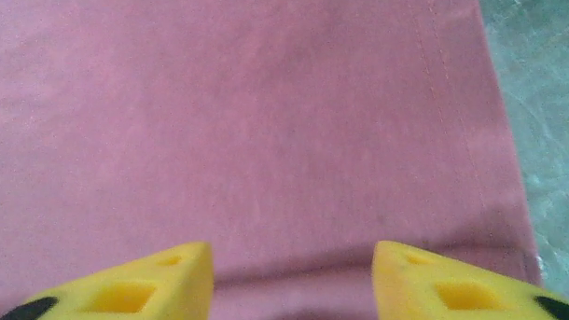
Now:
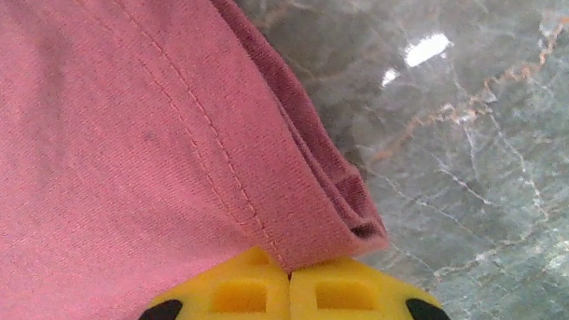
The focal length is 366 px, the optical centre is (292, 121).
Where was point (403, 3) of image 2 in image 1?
out of view
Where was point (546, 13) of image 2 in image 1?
out of view
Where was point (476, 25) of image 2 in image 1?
out of view
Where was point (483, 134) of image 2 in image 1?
out of view
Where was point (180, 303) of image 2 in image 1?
on the gripper
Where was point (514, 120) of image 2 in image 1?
out of view
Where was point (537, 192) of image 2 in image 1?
out of view
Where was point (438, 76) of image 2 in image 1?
out of view
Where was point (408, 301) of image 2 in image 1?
on the gripper
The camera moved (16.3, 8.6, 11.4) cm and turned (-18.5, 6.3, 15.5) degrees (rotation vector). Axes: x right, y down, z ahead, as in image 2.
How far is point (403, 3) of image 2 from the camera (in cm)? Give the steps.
Same point in image 1: out of view, so can't triangulate
Depth by eye ≈ 7.8 cm
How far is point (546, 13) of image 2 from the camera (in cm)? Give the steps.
Same point in image 1: out of view, so can't triangulate
Depth by eye ≈ 8.0 cm
